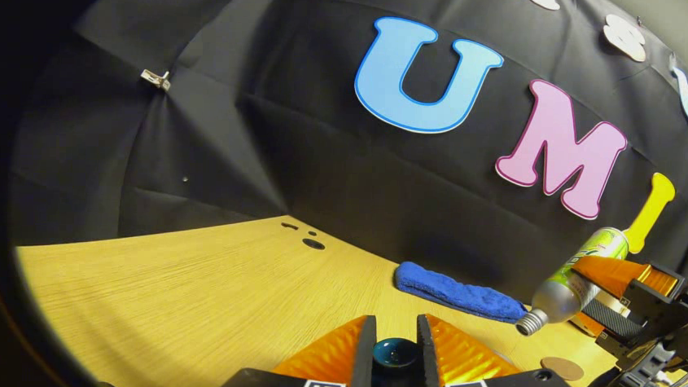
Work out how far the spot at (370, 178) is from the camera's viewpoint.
roughly 65.2 cm
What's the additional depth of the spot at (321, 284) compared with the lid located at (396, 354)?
roughly 29.3 cm
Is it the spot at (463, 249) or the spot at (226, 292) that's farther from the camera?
the spot at (463, 249)
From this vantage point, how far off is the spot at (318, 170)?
roughly 68.4 cm
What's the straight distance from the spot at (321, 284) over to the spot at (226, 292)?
roughly 17.2 cm
